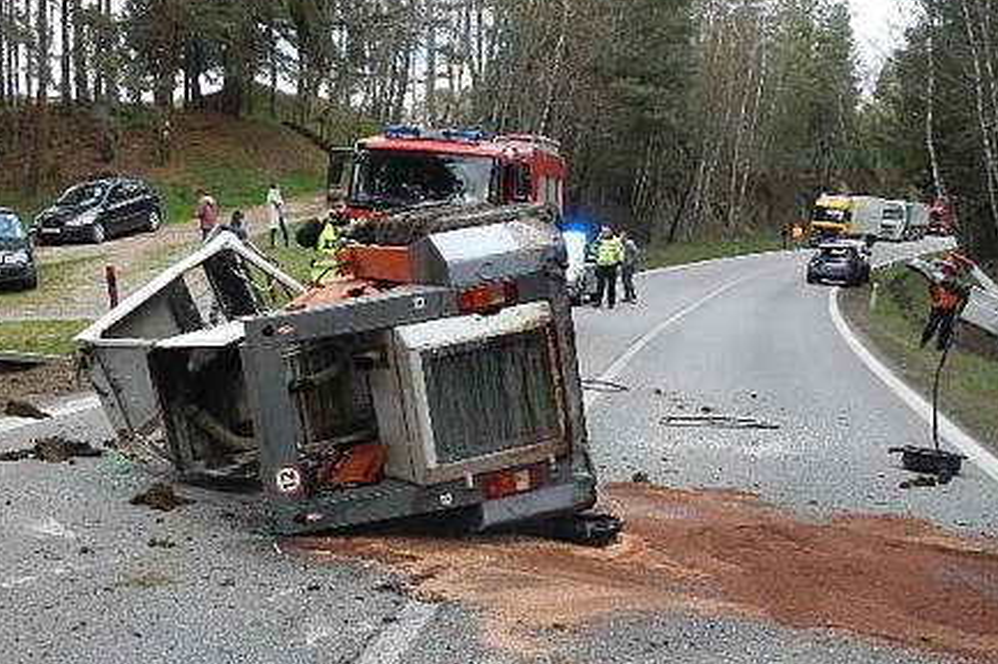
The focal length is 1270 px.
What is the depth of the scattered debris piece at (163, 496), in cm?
718.2
